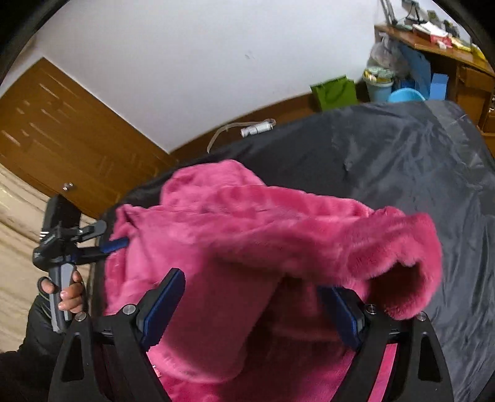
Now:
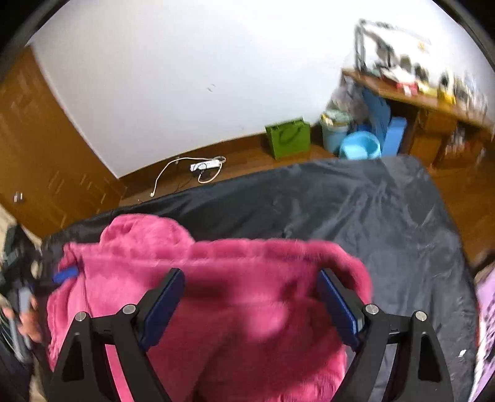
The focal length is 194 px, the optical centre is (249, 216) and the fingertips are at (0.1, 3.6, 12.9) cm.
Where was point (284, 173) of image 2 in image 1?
[338, 115]
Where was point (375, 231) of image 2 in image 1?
[427, 165]
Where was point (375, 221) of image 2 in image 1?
[426, 156]
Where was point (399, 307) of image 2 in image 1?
[456, 242]
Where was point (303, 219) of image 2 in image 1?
[361, 153]
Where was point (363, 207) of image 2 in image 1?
[414, 143]
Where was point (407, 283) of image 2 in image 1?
[461, 218]
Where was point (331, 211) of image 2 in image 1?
[385, 145]
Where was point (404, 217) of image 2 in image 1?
[452, 155]
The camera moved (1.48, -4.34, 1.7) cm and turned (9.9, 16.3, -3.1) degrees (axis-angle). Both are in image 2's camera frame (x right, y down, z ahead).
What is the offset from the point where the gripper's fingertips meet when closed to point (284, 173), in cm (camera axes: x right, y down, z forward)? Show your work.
Match in image 1: (338, 115)
Lens distortion: too large to triangulate
Depth ≈ 31.1 cm
Right of the camera ≈ 5.9 cm
Down from the camera ≈ -7.1 cm
Offset = (right, down, depth) - fingertips = (5.9, -7.1, 31.1) - (0.1, 3.6, 12.9) = (5.8, -10.7, 18.2) cm
Is that point where the fingertips would close? no
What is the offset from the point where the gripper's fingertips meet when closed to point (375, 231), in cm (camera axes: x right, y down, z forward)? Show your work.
Match in image 1: (427, 165)
Lens distortion: too large to triangulate
Depth ≈ 22.5 cm
Right of the camera ≈ 17.4 cm
Down from the camera ≈ 2.0 cm
Offset = (right, down, depth) - fingertips = (17.4, 2.0, 22.5) - (0.1, 3.6, 12.9) = (17.3, -1.6, 9.6) cm
Is that point where the fingertips would close? no
